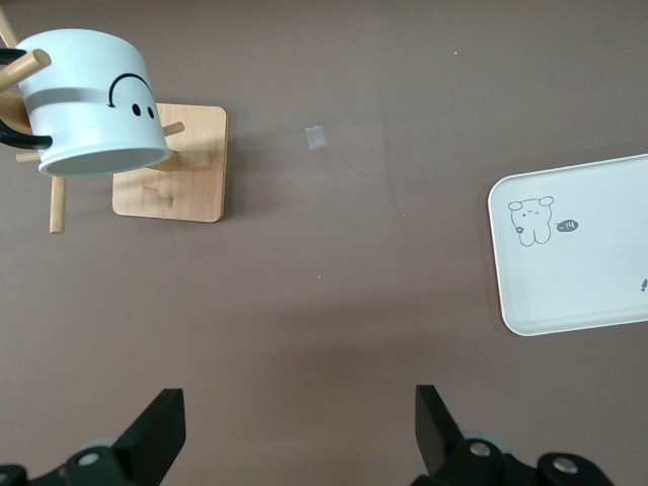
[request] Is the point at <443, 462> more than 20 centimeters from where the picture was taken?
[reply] No
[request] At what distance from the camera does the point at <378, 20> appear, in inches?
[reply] About 20.7 inches.
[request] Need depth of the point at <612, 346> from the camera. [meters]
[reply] Roughly 0.533 meters from the viewpoint.
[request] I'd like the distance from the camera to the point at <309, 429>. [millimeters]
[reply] The point at <309, 429> sits about 573 millimeters away.
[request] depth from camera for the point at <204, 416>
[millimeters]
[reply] The camera is 583 millimeters from the point at <204, 416>.
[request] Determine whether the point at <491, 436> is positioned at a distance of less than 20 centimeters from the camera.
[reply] No
